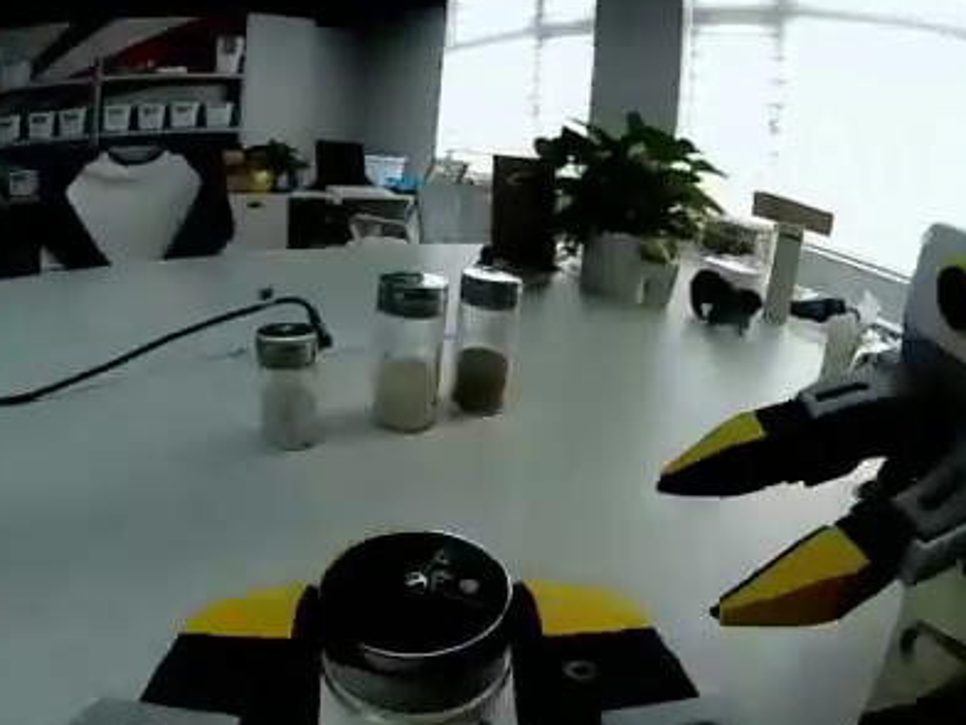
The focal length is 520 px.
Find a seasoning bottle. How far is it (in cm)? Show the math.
Position in the image: (412, 299)
Edges: (378, 350), (440, 352)
Size in the image = √((440 - 378)² + (352 - 350)²) = 62 px
Physical size ≈ 4.9 cm
Depth = focal length · physical size / size in the image = 520 · 4.9 / 62 = 41.1 cm
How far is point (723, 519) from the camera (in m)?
0.327
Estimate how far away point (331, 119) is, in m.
4.959
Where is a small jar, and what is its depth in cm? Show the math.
Position in the image: (287, 344)
Edges: (286, 323), (290, 447)
Size in the image = √((290 - 286)² + (447 - 323)²) = 124 px
Physical size ≈ 9.3 cm
Depth = focal length · physical size / size in the image = 520 · 9.3 / 124 = 39.0 cm
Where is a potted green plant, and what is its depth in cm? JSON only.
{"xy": [632, 188], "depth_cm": 87.5}
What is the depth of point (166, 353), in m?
0.532
